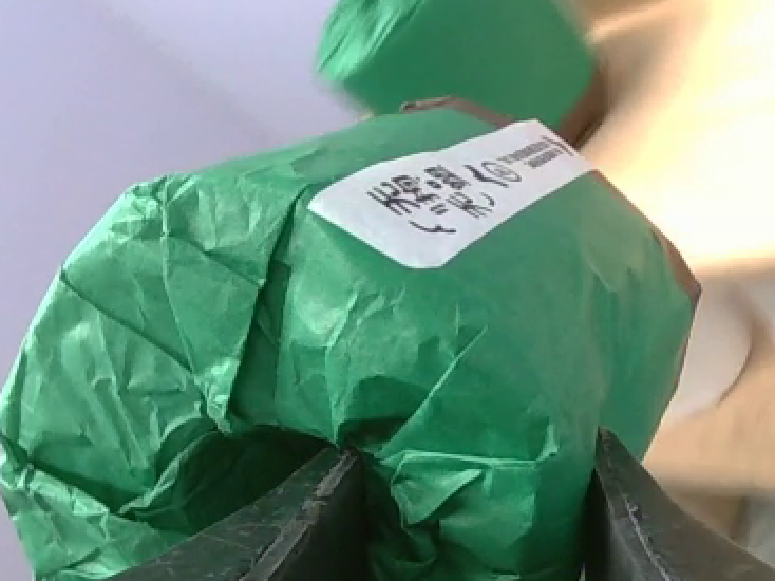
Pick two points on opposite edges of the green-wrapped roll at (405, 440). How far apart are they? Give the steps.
Physical size ≈ 8.9 cm
Opposite edges: (91, 235), (577, 552)
Size in pixels = √((577 − 91)² + (552 − 235)²) = 580 px
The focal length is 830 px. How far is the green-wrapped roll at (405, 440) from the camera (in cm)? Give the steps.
Distance from the camera = focal length × physical size / size in pixels = 830 × 8.9 / 580 = 12.7 cm
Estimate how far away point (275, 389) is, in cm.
12.4
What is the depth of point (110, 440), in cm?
13.0
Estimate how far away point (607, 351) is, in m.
0.144
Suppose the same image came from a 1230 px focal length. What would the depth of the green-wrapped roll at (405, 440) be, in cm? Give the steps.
Distance from the camera = focal length × physical size / size in pixels = 1230 × 8.9 / 580 = 18.9 cm
